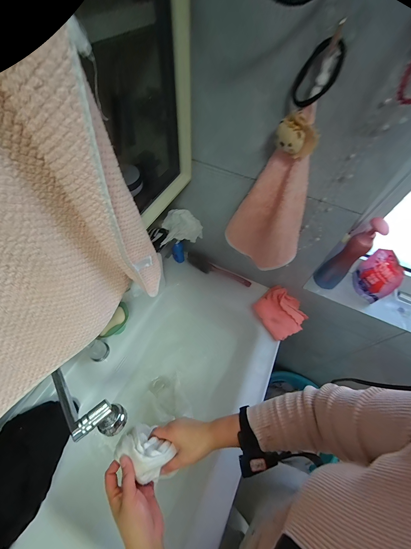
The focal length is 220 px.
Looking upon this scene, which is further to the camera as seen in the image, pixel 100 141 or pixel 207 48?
pixel 207 48

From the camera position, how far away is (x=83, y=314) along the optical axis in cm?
27.7

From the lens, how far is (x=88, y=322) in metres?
0.29

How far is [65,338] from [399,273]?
695 mm

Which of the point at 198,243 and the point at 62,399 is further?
the point at 198,243

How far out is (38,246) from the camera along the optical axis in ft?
0.64

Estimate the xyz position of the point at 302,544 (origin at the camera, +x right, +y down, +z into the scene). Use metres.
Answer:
(0.091, 0.253, 0.207)

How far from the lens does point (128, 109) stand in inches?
16.25

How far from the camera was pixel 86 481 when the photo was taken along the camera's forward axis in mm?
520

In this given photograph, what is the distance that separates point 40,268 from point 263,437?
0.43 meters

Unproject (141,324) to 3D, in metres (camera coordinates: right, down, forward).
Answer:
(-0.210, 0.164, 0.729)

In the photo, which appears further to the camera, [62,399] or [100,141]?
[62,399]

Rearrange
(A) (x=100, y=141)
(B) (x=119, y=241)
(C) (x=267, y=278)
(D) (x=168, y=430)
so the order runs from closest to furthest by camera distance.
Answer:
1. (A) (x=100, y=141)
2. (B) (x=119, y=241)
3. (D) (x=168, y=430)
4. (C) (x=267, y=278)

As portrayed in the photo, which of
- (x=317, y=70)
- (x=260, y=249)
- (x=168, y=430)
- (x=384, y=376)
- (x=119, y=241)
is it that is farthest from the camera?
(x=384, y=376)

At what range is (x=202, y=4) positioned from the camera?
30.3 centimetres

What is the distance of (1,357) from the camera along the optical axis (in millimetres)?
227

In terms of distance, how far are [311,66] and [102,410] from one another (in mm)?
593

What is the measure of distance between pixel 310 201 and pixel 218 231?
28.9 cm

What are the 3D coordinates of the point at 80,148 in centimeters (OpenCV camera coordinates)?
(-9.4, -9.5, 16.6)

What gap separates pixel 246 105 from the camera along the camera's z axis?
371mm

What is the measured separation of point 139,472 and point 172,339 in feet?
1.25

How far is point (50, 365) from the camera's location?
286mm

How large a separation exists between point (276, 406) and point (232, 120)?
0.53m
